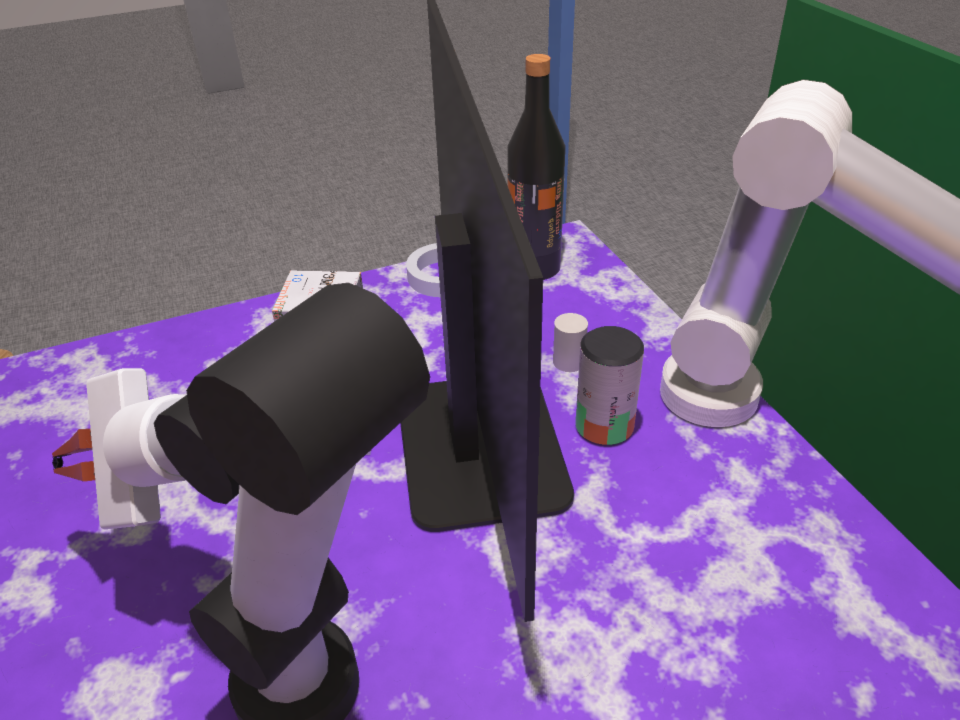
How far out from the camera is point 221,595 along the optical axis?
0.578 m

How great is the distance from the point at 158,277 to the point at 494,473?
204.3 centimetres

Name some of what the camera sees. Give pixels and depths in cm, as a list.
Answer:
- monitor [483,349]: 71.5 cm
- can [608,384]: 84.0 cm

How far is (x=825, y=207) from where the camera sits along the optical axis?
0.733 meters

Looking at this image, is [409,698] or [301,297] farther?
[301,297]

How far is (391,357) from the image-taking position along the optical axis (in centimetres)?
38.5

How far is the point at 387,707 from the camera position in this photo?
0.675m

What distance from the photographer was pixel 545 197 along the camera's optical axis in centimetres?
107.3

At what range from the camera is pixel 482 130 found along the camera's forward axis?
1.943 feet

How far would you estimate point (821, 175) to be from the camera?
700mm

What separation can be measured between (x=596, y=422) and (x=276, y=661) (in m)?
0.432

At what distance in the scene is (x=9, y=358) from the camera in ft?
3.448

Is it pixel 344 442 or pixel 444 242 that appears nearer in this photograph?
pixel 344 442

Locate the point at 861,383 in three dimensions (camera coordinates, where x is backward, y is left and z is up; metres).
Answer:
(-1.272, -0.597, -0.037)

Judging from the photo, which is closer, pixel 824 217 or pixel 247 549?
pixel 247 549

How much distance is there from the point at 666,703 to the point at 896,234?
444 millimetres

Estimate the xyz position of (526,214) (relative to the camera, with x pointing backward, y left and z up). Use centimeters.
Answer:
(-109.0, -6.2, 19.5)

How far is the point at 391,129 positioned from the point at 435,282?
2.346m
